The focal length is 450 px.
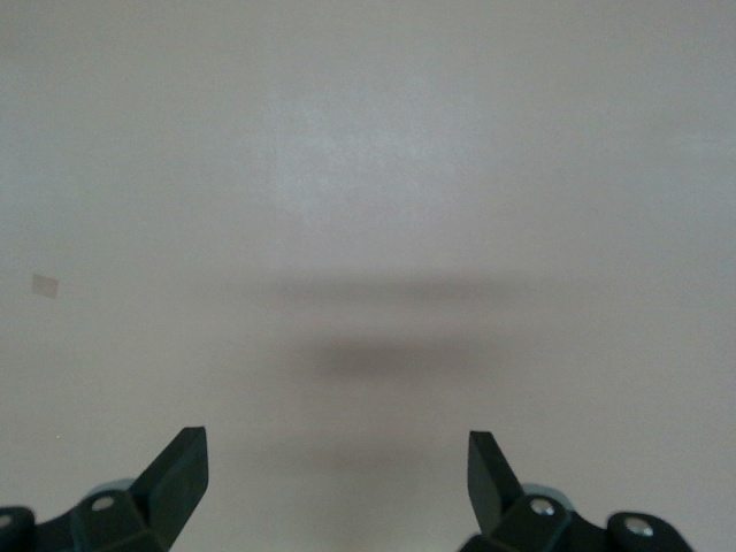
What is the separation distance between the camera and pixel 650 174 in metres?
0.507

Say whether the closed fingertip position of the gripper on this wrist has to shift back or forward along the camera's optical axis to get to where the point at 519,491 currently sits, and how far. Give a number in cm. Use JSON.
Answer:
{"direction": "back", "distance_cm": 4.9}

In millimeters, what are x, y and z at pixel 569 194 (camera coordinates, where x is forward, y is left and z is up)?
(511, -229, 96)

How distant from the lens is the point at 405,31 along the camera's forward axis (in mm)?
484

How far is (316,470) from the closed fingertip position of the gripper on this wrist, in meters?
0.442

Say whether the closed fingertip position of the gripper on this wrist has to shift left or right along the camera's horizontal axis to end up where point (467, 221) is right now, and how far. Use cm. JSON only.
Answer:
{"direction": "right", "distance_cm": 12.2}

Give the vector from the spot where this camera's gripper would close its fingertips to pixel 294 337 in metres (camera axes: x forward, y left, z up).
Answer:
(0.372, 0.081, -0.012)

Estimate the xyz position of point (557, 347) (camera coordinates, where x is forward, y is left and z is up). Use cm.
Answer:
(53.7, -22.6, -8.5)

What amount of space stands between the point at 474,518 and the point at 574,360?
0.786ft

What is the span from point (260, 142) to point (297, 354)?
0.252 m

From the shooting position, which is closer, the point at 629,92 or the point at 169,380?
the point at 629,92

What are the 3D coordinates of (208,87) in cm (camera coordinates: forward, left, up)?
(49.3, 18.1, 21.2)

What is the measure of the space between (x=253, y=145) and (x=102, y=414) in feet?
1.251

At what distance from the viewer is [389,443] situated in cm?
55.6

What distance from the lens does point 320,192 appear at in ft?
1.674

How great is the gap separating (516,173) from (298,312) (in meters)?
0.301

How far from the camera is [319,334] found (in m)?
0.536

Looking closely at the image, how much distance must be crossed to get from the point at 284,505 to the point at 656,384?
0.490 meters

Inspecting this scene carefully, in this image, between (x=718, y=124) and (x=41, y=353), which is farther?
(x=41, y=353)

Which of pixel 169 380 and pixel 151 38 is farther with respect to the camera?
pixel 169 380

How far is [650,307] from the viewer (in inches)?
20.85

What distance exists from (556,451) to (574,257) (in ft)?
0.804

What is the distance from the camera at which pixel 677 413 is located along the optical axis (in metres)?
0.547

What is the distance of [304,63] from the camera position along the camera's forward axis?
1.605 feet

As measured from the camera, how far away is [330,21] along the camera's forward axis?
1.584 ft
